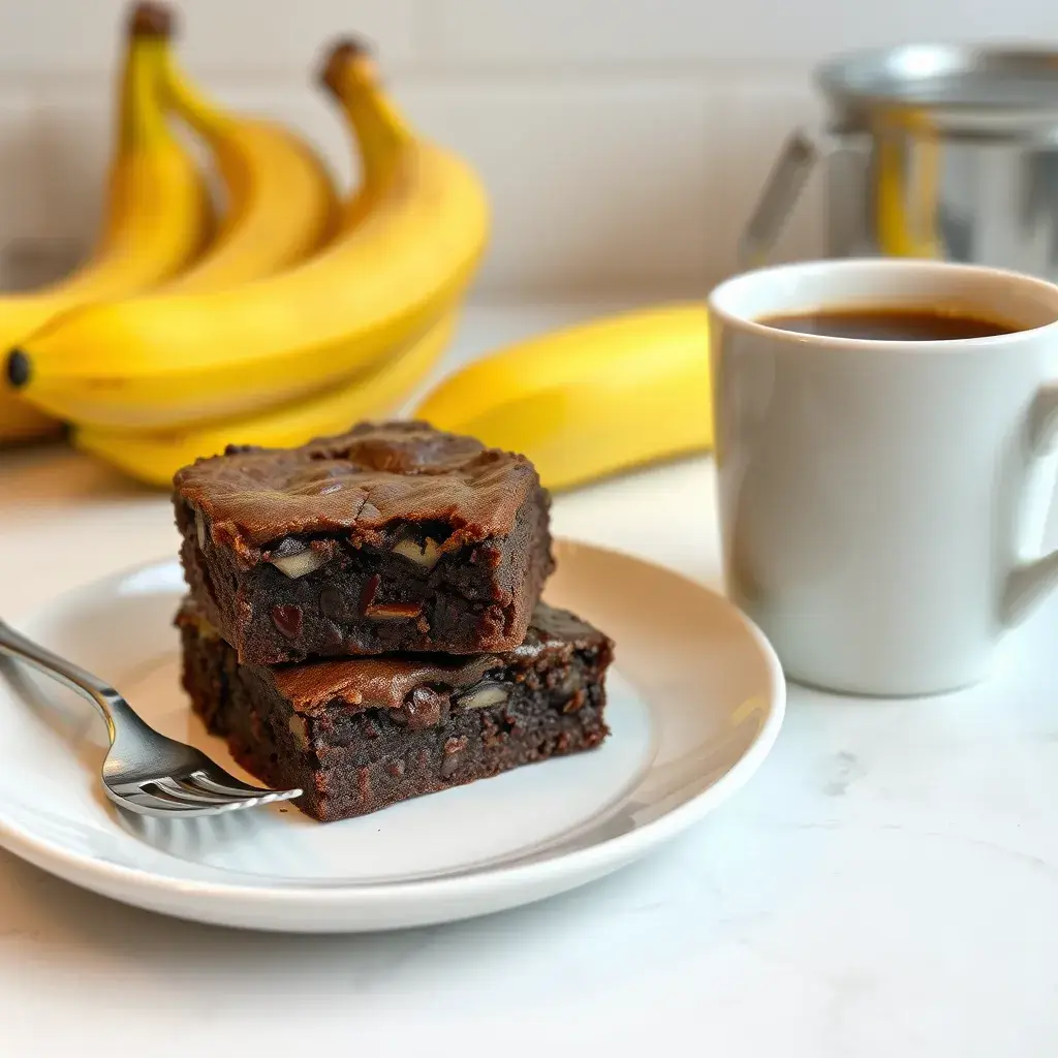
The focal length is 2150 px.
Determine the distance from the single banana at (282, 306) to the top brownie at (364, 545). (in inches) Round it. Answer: 7 in
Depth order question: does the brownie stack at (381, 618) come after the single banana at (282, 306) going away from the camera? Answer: Nope.
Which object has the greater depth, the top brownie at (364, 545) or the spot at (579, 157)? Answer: The spot at (579, 157) is more distant.
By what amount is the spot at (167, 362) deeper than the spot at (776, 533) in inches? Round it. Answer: Something like 4 in.
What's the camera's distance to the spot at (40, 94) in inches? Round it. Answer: Looks like 32 in.
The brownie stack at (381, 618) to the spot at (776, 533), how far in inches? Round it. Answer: Around 4 in.
